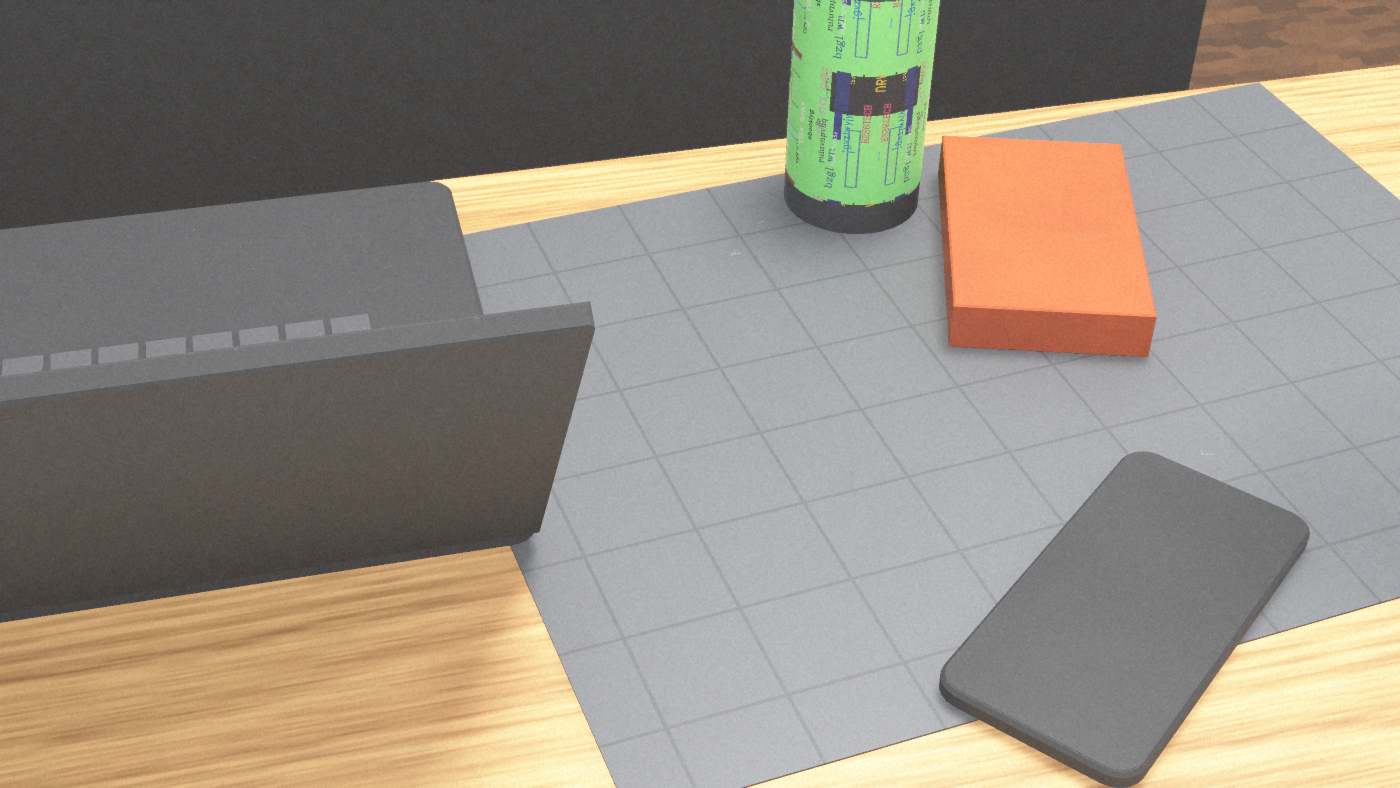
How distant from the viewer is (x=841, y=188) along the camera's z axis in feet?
2.873

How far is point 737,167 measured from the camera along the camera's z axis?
3.070ft

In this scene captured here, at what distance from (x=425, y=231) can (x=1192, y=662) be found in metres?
0.392

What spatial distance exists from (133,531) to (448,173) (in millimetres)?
684

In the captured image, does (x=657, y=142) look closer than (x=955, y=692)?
No

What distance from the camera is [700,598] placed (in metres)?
0.703

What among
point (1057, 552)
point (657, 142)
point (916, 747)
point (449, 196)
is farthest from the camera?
point (657, 142)

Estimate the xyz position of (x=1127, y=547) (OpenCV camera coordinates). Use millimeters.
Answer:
(160, 58, 716)

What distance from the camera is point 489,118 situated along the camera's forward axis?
125.2 centimetres

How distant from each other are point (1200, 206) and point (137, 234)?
1.625 ft

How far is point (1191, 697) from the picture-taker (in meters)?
0.659

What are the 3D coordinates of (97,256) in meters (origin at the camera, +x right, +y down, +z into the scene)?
(-0.266, -0.061, 0.844)

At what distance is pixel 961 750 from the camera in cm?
65.0

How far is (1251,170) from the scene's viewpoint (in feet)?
3.087

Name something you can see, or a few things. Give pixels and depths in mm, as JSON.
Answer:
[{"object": "box", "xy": [1042, 248], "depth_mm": 844}]

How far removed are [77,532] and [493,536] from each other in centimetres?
16.2

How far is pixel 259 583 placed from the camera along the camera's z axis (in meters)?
0.703

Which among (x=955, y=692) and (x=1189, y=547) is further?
(x=1189, y=547)
